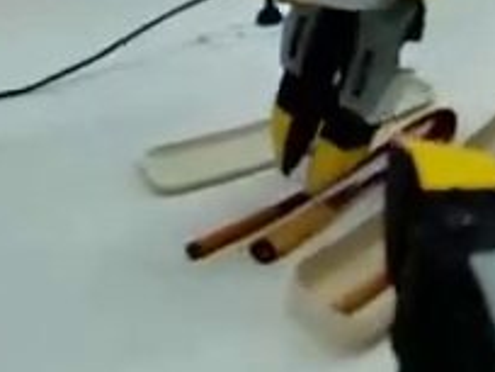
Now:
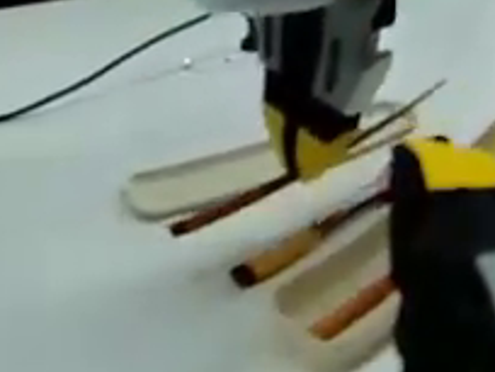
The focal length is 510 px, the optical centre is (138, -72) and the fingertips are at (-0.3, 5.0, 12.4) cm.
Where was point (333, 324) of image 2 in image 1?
[356, 299]
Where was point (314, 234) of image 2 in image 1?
[329, 209]
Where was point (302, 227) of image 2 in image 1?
[318, 201]
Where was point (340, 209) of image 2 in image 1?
[356, 181]
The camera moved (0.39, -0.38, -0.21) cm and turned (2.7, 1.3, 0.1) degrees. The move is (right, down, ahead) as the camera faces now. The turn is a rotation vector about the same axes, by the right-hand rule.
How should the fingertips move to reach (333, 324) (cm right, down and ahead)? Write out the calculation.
Match in image 1: (356, 299)
Lens distortion: too large to triangulate
Depth by eye ≈ 16.7 cm
Right of the camera ≈ 8.9 cm
Down from the camera ≈ 18.0 cm
Offset = (right, down, depth) - fingertips = (8.9, 18.0, 16.7) - (-0.3, 5.0, 12.4) = (9.2, 13.0, 4.3) cm
Between the fingers? no
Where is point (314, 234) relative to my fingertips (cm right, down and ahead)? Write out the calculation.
Match in image 1: (329, 209)
Lens distortion: too large to triangulate
Depth by eye ≈ 24.1 cm
Right of the camera ≈ 10.1 cm
Down from the camera ≈ 17.5 cm
Offset = (right, down, depth) - fingertips = (10.1, 17.5, 24.1) - (-0.3, 5.0, 12.4) = (10.4, 12.5, 11.7) cm
Between the fingers? no
